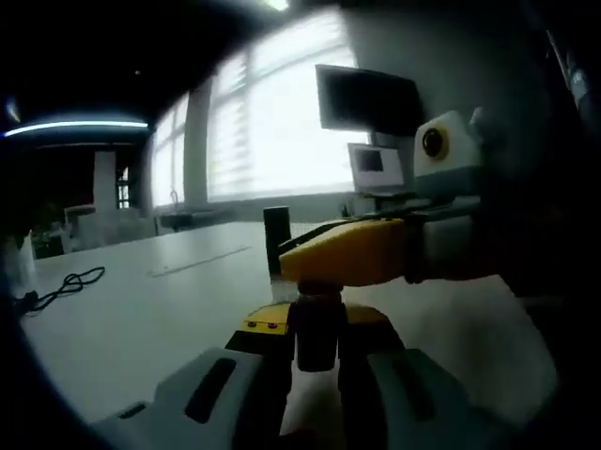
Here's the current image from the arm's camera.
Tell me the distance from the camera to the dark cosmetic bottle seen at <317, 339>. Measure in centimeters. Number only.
9.1
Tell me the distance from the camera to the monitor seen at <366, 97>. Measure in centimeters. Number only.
83.3
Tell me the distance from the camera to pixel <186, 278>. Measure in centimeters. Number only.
33.2
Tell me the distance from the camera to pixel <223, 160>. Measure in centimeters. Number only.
189.3
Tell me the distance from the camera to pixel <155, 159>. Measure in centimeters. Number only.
298.4
